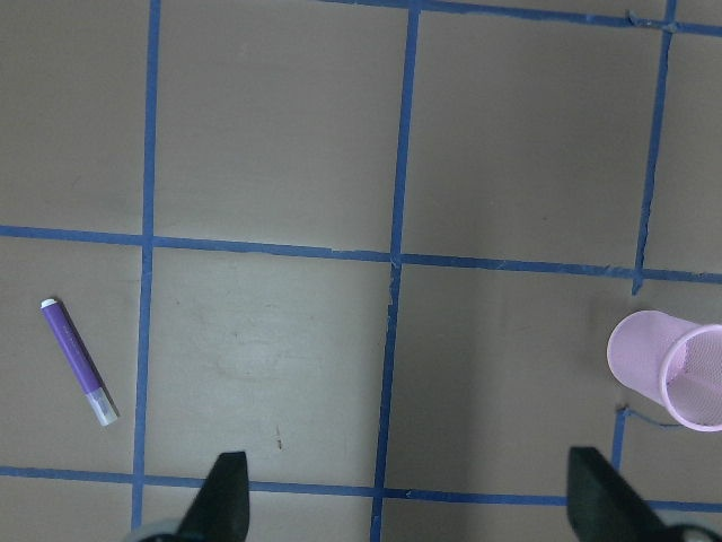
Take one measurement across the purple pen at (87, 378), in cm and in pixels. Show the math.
Physical size ≈ 13.3 cm
Edge pixels: (47, 299), (110, 422)
Apparent size = √((110 - 47)² + (422 - 299)²) = 138 px
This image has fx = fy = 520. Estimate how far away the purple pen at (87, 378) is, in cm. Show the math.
Depth = focal length × physical size / apparent size = 520 × 13.3 / 138 = 50.1 cm
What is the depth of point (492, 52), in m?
0.496
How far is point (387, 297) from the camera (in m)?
0.514
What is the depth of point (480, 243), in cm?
51.2
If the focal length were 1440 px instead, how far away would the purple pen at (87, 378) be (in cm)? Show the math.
Depth = focal length × physical size / apparent size = 1440 × 13.3 / 138 = 138.8 cm
